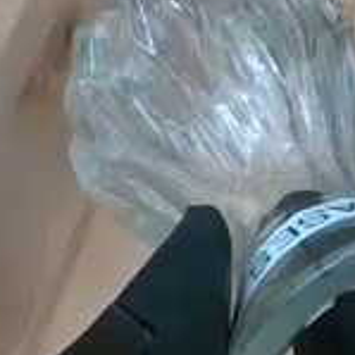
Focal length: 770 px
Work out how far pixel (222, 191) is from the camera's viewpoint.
About 4.6in.
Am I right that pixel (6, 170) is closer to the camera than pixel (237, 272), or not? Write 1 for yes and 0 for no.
0
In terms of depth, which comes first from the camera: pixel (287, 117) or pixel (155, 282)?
Pixel (155, 282).
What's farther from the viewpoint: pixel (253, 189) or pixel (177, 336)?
Pixel (253, 189).
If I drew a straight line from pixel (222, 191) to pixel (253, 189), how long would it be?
About 0.2in.
